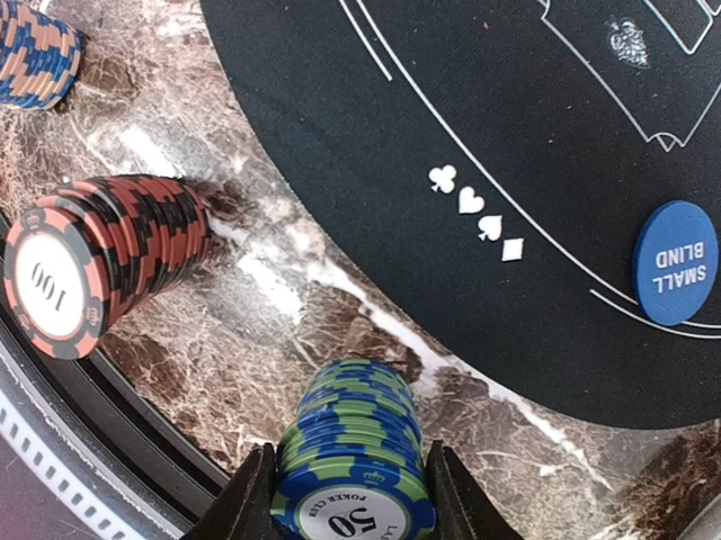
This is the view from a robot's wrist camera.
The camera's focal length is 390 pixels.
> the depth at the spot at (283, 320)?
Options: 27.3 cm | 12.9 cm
12.9 cm
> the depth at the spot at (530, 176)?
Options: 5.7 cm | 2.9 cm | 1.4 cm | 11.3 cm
11.3 cm
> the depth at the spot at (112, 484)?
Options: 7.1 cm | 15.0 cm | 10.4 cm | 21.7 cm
15.0 cm
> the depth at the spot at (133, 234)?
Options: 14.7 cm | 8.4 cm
8.4 cm
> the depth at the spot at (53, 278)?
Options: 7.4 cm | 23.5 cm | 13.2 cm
7.4 cm
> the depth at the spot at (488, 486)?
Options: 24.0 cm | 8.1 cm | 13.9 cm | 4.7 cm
13.9 cm
